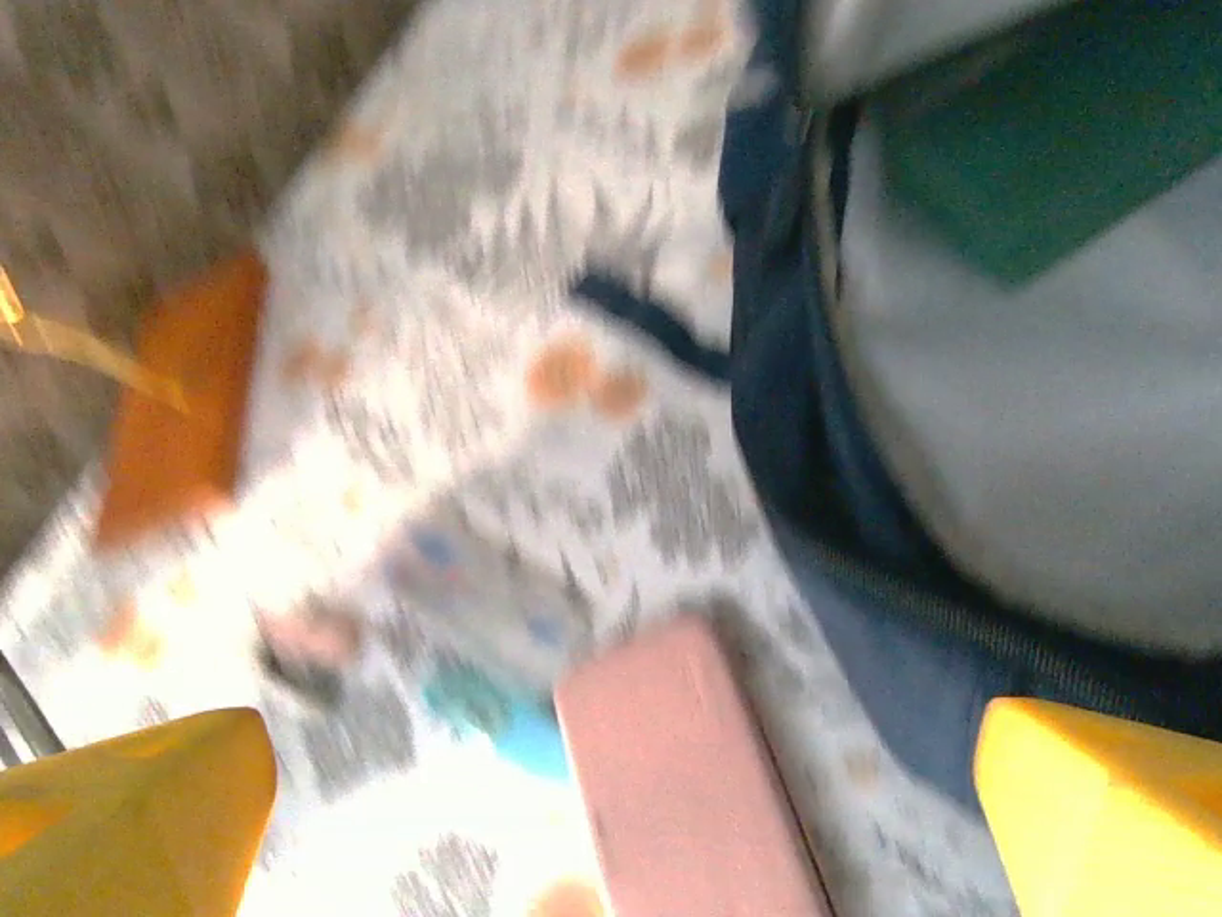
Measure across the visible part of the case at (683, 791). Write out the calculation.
True size ~ 6.7 cm
Edge pixels: (590, 826), (771, 759)
Size in pixels = sqrt((771 - 590)**2 + (826 - 759)**2) = 193 px
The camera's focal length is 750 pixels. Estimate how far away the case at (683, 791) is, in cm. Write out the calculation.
Distance from the camera = focal length * true size / size in pixels = 750 * 6.7 / 193 = 26.0 cm
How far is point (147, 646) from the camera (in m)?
0.45
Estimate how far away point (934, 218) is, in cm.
27.4
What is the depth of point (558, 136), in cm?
48.4
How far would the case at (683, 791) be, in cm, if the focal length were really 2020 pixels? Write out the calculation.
Distance from the camera = focal length * true size / size in pixels = 2020 * 6.7 / 193 = 70.1 cm
